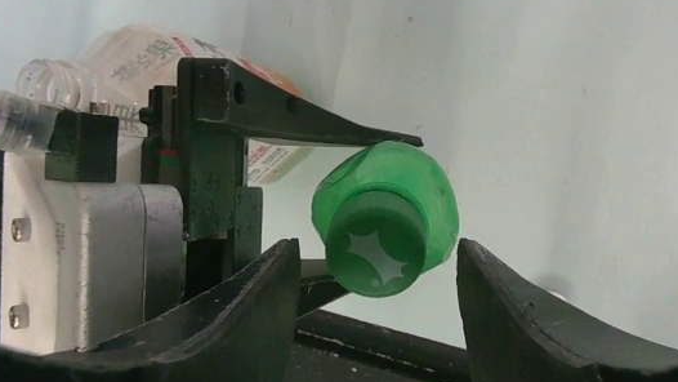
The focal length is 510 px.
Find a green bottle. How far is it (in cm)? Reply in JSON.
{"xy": [384, 211], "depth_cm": 14.4}
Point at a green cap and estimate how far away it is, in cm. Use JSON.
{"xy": [377, 238], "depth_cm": 14.6}
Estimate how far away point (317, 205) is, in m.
0.213
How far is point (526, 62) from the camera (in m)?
0.376
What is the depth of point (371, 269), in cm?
14.9
